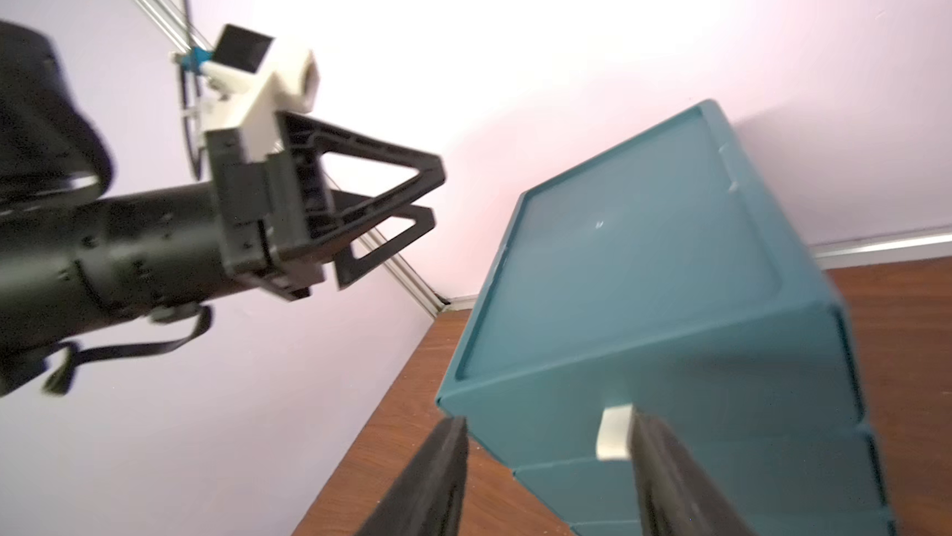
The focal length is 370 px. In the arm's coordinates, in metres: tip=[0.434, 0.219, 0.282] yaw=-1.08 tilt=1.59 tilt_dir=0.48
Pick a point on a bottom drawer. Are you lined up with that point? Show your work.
Bottom drawer: at (818, 530)
Where the gripper would land if lowered vertically: (613, 519)
Offset right in the picture ≈ 0.052 m
Offset up in the picture ≈ 0.048 m (measured parallel to the ground, though from here the point appears below the landing spot)
Picture right, in the arm's axes = (cos(yaw), sin(yaw)) = (cos(-1.08), sin(-1.08)) = (0.471, -0.882)
Picture up, in the arm's axes = (-sin(yaw), cos(yaw)) = (0.882, 0.471)
Move = offset right × picture right + offset up × picture up = 0.052 × (0.471, -0.882) + 0.048 × (0.882, 0.471) = (0.067, -0.023) m
Target = tip + move = (0.434, 0.219) + (0.067, -0.023) = (0.501, 0.196) m
Length of the move = √(0.067² + (-0.023)²) = 0.071 m
Lined up (within 0.02 m)? 0.071 ≥ 0.02, so no
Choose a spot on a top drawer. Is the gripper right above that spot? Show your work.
Top drawer: at (732, 398)
Where the gripper would land if lowered vertically: (613, 519)
Offset right in the picture ≈ 0.046 m
Offset up in the picture ≈ 0.045 m
Picture right, in the arm's axes = (cos(yaw), sin(yaw)) = (cos(-1.08), sin(-1.08)) = (0.471, -0.882)
Picture up, in the arm's axes = (-sin(yaw), cos(yaw)) = (0.882, 0.471)
Move = offset right × picture right + offset up × picture up = 0.046 × (0.471, -0.882) + 0.045 × (0.882, 0.471) = (0.061, -0.019) m
Target = tip + move = (0.434, 0.219) + (0.061, -0.019) = (0.495, 0.200) m
Length of the move = √(0.061² + (-0.019)²) = 0.064 m
Lined up (within 0.02 m)? 0.064 ≥ 0.02, so no
